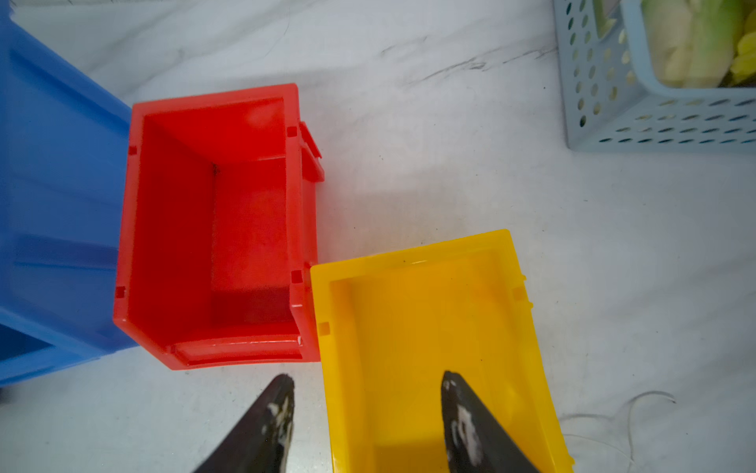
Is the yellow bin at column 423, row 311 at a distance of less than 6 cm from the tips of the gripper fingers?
No.

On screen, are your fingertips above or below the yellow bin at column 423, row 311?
Below.

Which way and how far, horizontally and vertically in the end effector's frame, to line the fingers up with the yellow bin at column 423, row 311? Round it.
Right: 5 cm, down: 6 cm.

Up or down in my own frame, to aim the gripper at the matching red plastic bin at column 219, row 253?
Down.

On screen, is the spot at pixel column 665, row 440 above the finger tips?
No.

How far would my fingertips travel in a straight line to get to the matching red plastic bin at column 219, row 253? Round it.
Around 20 cm.

